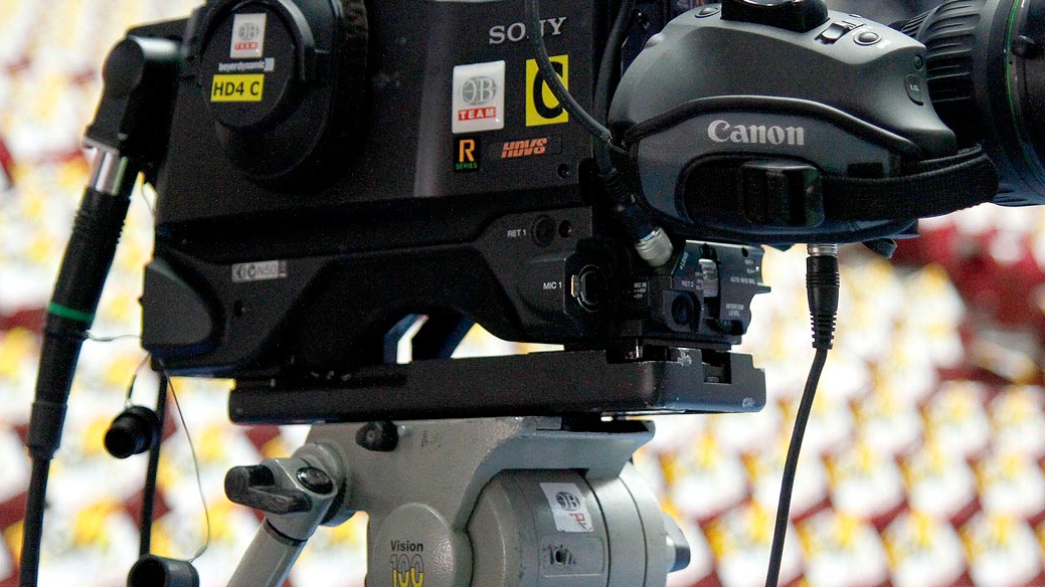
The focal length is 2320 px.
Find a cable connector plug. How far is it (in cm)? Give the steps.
Location: (823, 291)
Edge pixels: (823, 245), (823, 348)
Size in pixels = 348 - 245 = 103 px
True size ~ 4.5 cm
Depth = focal length * true size / size in pixels = 2320 * 4.5 / 103 = 101.4 cm
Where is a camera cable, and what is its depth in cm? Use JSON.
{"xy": [604, 74], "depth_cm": 102.1}
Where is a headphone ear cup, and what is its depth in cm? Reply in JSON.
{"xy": [339, 59], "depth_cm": 108.3}
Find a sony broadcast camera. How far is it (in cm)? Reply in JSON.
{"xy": [677, 87], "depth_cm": 97.6}
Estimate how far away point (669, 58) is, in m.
0.986
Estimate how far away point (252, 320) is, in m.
1.135
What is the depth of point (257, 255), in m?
1.141
